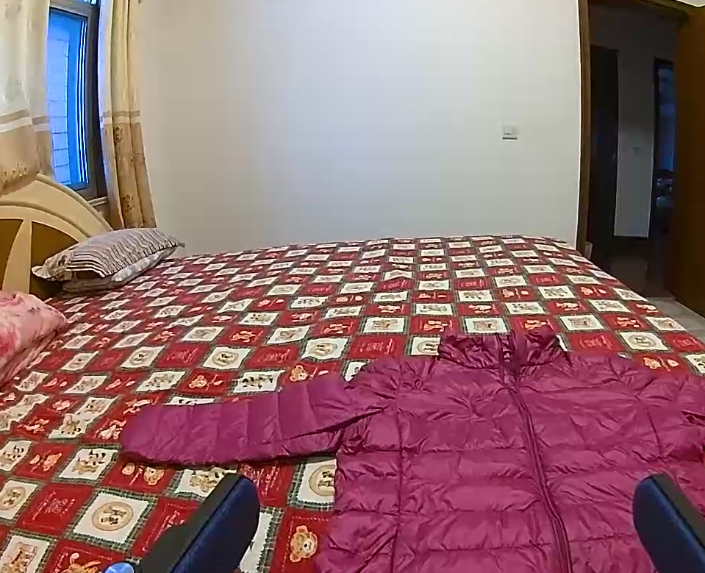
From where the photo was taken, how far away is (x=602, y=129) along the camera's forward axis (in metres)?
3.090

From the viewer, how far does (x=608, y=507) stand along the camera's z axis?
283 mm

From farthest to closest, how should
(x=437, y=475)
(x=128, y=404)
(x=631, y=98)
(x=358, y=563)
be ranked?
(x=631, y=98) > (x=128, y=404) > (x=437, y=475) > (x=358, y=563)

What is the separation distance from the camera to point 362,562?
28.7 centimetres

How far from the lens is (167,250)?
156.1 cm

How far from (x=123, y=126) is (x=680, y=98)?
9.027ft

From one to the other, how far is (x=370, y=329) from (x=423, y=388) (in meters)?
0.236

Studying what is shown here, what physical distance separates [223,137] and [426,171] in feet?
3.281

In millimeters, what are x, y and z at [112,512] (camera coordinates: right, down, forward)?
(-244, 200, 355)

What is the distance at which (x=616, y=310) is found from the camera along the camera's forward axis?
732mm

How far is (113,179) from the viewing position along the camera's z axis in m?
1.652

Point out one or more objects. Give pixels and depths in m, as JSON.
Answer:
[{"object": "red patterned cover", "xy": [367, 311], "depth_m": 0.829}, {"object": "striped pillow", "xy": [109, 256], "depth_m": 1.256}, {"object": "magenta quilted puffer jacket", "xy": [499, 546], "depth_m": 0.269}]

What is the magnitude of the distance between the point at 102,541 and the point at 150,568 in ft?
1.136

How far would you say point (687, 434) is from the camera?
326 millimetres

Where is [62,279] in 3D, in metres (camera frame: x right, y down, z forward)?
(-0.932, -0.057, 1.231)

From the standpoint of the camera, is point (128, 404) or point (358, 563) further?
point (128, 404)

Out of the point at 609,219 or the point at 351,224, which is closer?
the point at 351,224

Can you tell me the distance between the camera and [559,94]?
1.914 m
